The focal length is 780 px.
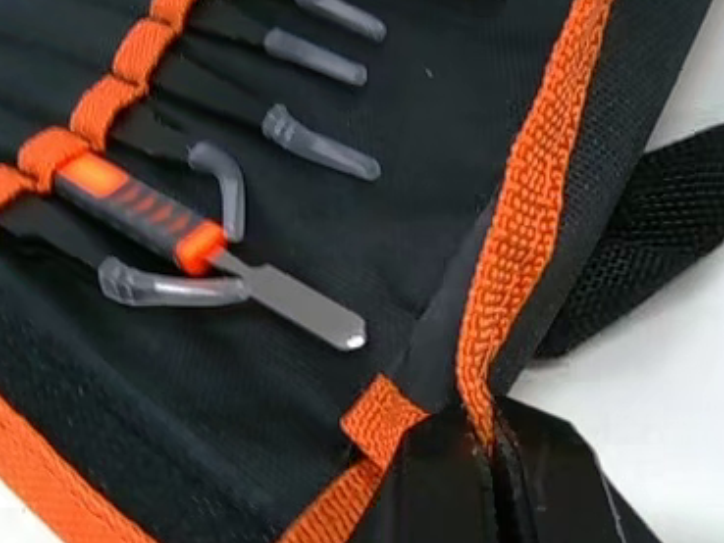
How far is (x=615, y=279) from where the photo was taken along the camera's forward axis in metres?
0.110

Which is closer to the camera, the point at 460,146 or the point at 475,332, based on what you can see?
the point at 475,332

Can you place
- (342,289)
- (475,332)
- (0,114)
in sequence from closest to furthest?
1. (475,332)
2. (342,289)
3. (0,114)

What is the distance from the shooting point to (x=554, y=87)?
116mm

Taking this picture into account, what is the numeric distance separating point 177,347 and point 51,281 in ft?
0.090

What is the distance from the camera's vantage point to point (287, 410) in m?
0.116

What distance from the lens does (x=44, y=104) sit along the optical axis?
0.533 ft

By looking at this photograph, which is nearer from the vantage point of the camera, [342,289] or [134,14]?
[342,289]

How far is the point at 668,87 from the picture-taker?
122 millimetres

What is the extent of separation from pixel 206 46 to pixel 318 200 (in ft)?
0.161

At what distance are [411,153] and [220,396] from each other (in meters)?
0.052

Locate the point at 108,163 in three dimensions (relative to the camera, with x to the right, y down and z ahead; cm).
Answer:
(-4.8, -2.0, 15.2)

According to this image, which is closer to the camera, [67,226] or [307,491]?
[307,491]

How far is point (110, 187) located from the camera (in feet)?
0.479

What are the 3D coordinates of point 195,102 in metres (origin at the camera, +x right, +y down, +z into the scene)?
(-0.032, -0.032, 0.155)

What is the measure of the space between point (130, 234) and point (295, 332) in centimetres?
3.7

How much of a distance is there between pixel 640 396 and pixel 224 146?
0.287ft

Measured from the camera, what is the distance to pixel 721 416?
0.110m

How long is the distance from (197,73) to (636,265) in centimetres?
9.5

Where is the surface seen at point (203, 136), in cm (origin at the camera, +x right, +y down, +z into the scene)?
(-3.0, -2.5, 15.2)

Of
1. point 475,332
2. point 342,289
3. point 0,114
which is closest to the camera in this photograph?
point 475,332

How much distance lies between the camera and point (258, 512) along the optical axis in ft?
0.350

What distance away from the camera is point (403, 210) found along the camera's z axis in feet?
0.424
